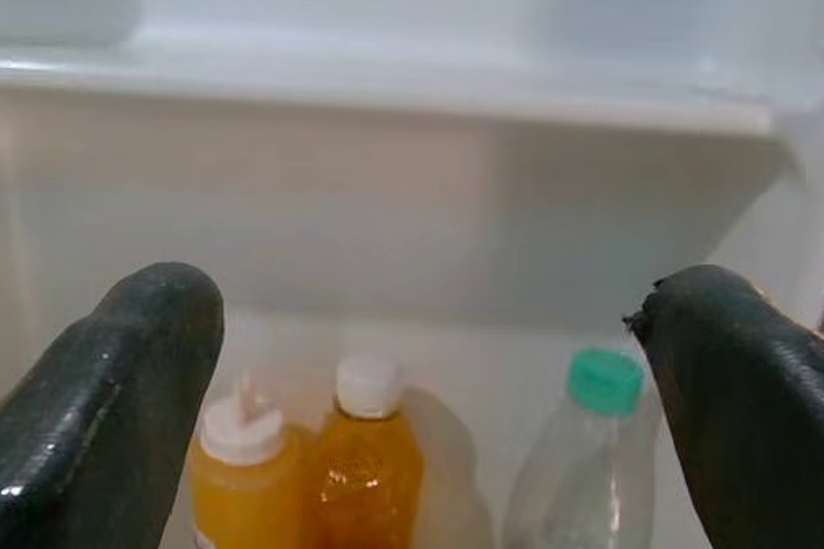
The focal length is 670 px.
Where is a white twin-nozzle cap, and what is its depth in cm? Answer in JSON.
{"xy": [240, 434], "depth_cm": 28.9}
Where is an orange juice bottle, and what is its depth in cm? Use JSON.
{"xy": [366, 467], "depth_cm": 29.4}
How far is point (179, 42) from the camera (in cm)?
25.5
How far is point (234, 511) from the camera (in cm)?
29.5
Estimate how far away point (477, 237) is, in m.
0.280
